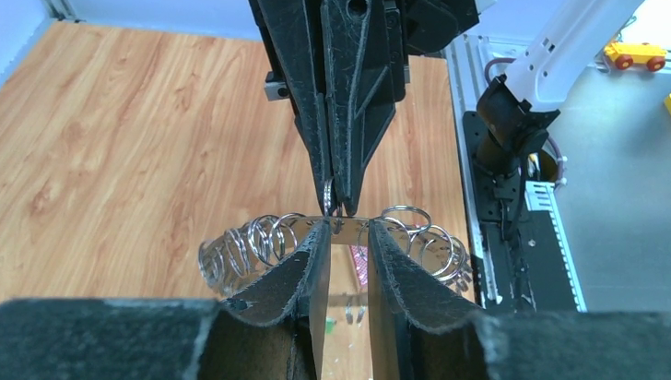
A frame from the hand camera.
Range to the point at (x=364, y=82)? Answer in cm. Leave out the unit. 17.1
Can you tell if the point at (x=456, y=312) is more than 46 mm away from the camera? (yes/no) yes
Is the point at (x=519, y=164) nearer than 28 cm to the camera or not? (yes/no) no
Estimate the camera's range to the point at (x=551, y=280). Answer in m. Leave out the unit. 0.487
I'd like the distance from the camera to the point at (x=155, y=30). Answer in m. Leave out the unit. 0.716
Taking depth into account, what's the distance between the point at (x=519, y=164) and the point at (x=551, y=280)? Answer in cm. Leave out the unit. 16.2
